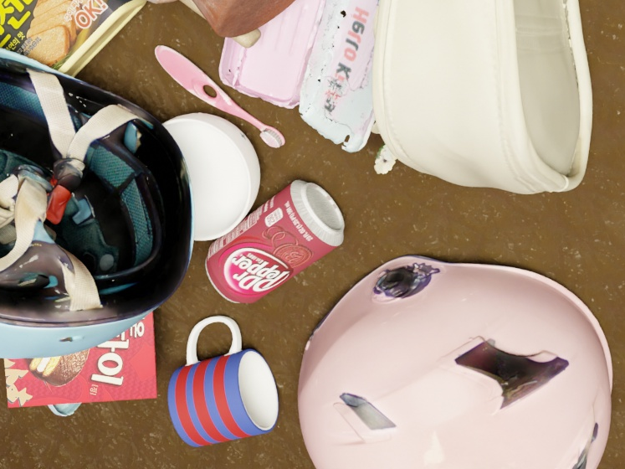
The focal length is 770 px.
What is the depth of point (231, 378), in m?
0.680
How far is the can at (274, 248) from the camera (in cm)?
64.4
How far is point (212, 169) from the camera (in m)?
0.621
